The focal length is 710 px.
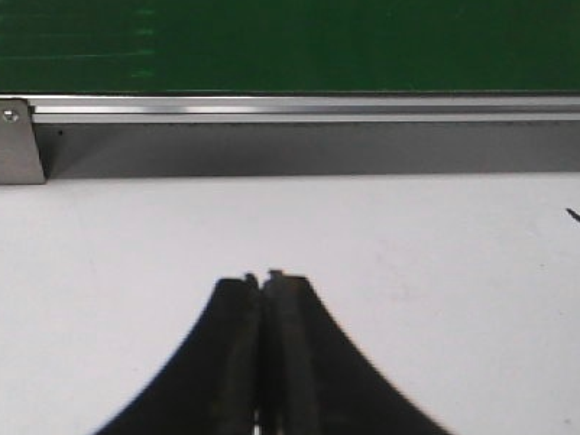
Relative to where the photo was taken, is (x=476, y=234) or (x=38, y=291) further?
(x=476, y=234)

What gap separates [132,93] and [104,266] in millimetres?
91

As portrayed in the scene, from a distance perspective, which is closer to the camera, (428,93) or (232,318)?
(232,318)

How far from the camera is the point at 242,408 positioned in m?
0.08

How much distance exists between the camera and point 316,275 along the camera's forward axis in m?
0.38

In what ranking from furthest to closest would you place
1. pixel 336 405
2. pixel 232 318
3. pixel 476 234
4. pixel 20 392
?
1. pixel 476 234
2. pixel 20 392
3. pixel 232 318
4. pixel 336 405

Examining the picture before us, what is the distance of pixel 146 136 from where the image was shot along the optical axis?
0.41m

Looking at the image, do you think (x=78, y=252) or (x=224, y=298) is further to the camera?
(x=78, y=252)

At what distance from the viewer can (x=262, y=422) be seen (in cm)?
10.8

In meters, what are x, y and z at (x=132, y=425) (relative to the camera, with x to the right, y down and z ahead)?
(-0.016, 0.021, 0.075)

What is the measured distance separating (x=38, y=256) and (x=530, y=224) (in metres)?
0.27

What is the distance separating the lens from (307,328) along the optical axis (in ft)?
0.33

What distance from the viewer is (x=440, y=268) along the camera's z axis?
38.9cm

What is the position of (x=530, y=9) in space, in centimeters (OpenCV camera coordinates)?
(13.7, -11.9, 40.5)

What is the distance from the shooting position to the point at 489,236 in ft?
1.33

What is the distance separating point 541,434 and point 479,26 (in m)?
0.21

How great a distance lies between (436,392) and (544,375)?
0.06m

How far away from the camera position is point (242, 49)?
0.36 meters

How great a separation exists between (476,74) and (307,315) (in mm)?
296

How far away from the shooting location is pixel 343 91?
1.158ft

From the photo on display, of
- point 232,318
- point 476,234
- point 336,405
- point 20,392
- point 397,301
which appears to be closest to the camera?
point 336,405

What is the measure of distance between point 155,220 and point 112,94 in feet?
0.25

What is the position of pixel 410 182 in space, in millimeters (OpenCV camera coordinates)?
(70, -20, 417)
